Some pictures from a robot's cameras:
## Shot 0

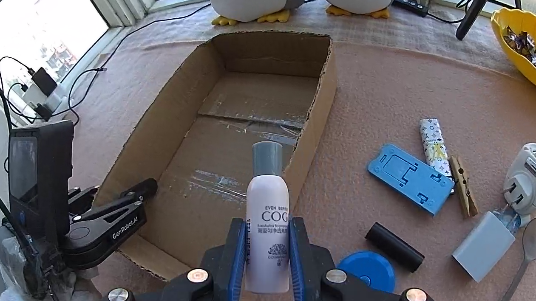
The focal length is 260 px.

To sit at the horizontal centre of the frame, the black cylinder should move left.
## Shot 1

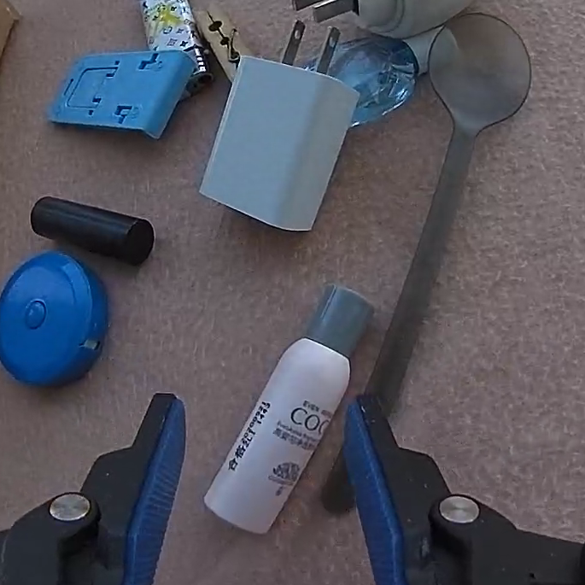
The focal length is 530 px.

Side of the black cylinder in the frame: left.
